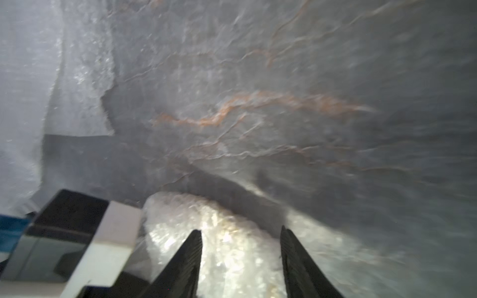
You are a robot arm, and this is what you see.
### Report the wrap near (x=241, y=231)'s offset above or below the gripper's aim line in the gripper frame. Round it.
down: 2 cm

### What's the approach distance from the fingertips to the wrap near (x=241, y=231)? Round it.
2 cm

